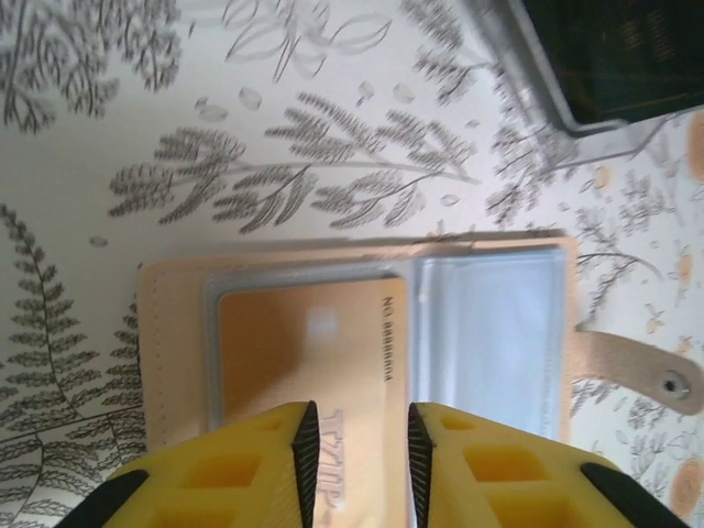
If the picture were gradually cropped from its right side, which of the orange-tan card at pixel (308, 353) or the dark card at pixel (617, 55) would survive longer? the orange-tan card
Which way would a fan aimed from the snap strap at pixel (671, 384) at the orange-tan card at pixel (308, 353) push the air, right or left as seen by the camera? left
